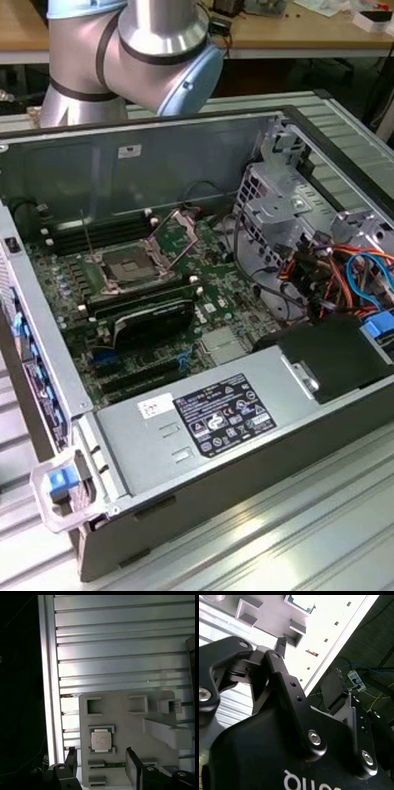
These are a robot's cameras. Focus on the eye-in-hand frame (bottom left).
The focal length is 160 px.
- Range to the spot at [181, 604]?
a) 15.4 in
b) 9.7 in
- a)
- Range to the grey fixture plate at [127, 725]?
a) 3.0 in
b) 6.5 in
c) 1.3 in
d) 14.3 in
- d)
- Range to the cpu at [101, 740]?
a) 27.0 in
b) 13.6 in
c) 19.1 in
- b)
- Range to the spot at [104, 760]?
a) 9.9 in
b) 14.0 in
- b)
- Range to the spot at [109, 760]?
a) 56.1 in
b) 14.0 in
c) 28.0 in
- b)
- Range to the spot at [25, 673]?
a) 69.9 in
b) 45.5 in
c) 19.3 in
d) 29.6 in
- b)
